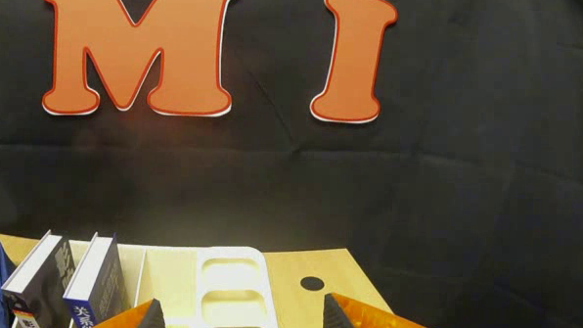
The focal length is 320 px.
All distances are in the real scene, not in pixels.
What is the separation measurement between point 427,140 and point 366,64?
0.29 m

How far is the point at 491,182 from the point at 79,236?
1.19 m

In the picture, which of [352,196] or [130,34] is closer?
[130,34]

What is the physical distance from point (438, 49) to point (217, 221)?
0.71 m

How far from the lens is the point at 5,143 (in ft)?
1.42

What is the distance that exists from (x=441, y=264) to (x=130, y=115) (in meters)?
1.05

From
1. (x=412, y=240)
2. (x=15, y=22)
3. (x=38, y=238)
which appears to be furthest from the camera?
(x=412, y=240)

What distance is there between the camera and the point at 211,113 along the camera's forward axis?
55.4cm

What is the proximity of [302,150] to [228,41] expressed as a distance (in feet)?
0.94

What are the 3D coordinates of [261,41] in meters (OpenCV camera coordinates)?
(-0.046, -0.255, 0.534)

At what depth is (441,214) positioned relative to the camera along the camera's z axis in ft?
2.80

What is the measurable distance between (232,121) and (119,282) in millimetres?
377

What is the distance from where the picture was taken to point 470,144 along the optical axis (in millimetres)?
802

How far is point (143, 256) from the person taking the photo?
1.358 feet

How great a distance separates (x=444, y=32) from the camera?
658 mm

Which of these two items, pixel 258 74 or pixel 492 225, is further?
pixel 492 225

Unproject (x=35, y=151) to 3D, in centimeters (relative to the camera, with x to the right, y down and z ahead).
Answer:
(-50.6, -3.2, 47.0)

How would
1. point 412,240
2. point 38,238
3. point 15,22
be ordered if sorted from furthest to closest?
1. point 412,240
2. point 38,238
3. point 15,22

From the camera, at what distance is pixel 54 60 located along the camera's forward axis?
41.2cm

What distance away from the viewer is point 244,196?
653mm

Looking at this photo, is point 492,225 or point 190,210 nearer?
point 190,210

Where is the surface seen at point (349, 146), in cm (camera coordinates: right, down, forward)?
(12.9, -4.3, 68.0)

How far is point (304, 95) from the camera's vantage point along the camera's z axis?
603mm
